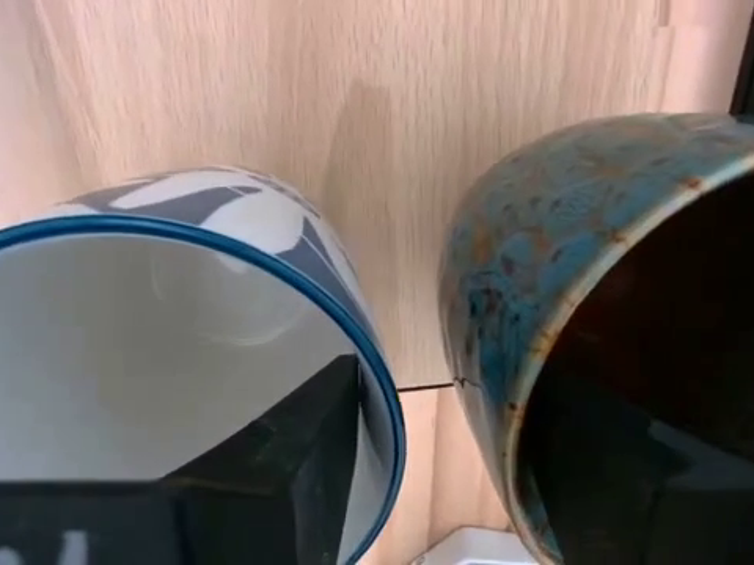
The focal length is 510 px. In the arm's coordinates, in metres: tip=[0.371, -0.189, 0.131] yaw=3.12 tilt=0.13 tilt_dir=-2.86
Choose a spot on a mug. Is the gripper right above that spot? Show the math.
Mug: pixel (110, 330)
Where the gripper would land: (444, 371)
Gap right in the image: about -0.083 m
Gap up in the image: about -0.003 m
Image right, in the arm's axes = (cos(yaw), sin(yaw)) = (cos(3.12), sin(3.12)) = (-1.000, 0.022)
Image up, in the arm's axes = (-sin(yaw), cos(yaw)) = (-0.022, -1.000)
Move = gap right * image right + gap up * image up = -0.083 * (-1.000, 0.022) + (-0.003) * (-0.022, -1.000) = (0.083, 0.001) m
Target = tip + move = (0.371, -0.189) + (0.083, 0.001) = (0.454, -0.188) m
Length of the move = sqrt(0.083^2 + 0.001^2) = 0.083 m
Lined up (within 0.02 m)? 0.083 >= 0.02, so no
